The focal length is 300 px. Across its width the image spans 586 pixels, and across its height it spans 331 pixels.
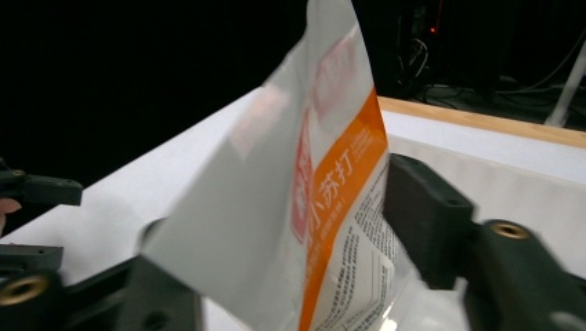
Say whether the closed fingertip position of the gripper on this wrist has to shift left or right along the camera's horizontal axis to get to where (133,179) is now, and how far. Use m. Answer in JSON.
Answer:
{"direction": "left", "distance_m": 0.211}

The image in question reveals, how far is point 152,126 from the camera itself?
97.3 cm

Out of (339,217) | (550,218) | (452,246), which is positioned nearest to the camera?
(452,246)

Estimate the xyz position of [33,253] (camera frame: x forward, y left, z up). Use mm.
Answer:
(194, 168, -57)

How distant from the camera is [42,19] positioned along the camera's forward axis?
2.280 ft

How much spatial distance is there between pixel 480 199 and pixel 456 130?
0.665ft

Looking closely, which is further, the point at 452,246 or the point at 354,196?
the point at 354,196

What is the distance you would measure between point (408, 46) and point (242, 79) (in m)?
0.99

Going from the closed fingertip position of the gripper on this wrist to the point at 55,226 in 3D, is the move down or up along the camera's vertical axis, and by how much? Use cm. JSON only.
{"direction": "down", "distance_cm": 6.2}

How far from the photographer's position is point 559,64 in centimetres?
146.1

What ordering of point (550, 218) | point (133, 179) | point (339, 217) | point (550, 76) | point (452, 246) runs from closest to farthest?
point (452, 246) < point (339, 217) < point (550, 218) < point (133, 179) < point (550, 76)

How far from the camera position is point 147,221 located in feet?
1.04

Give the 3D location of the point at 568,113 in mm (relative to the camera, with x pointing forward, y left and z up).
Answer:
(1402, -1297, 242)

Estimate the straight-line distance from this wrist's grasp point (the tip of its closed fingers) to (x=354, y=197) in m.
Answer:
0.04

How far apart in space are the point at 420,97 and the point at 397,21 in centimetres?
53.5

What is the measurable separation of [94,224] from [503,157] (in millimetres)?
439

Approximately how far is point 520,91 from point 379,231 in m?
1.88

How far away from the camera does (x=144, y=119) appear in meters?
0.95

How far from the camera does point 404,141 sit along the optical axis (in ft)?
0.67

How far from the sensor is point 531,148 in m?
0.31

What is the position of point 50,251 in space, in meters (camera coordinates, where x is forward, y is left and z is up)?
(0.199, 0.162, -0.058)

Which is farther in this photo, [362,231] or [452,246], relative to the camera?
[362,231]

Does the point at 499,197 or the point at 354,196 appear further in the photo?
the point at 499,197

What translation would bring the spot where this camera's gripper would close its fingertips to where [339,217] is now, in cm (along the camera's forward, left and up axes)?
(2.9, -1.3, -1.8)

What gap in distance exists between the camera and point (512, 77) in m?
1.66

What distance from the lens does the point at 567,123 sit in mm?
1348

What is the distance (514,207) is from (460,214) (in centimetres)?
13.2
